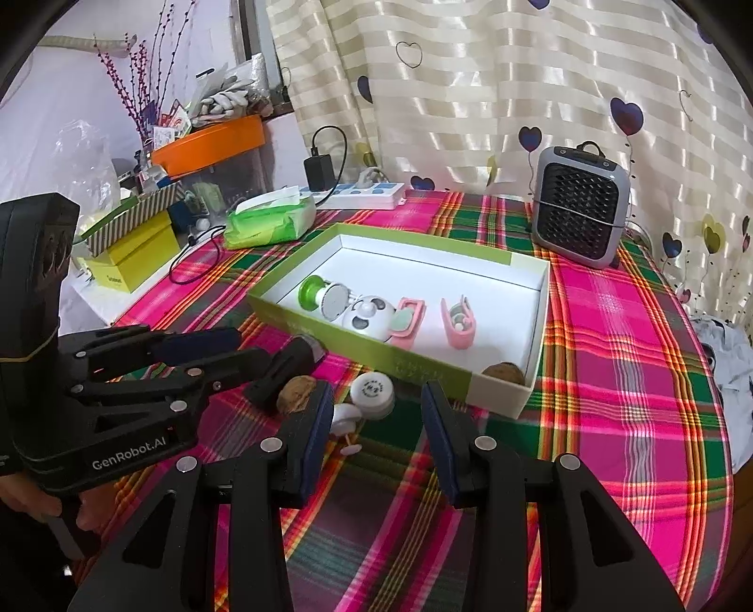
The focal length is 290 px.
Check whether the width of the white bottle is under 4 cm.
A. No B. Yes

B.

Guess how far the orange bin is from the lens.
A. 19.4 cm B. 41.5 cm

B.

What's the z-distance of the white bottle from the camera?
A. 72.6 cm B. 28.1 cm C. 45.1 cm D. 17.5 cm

D.

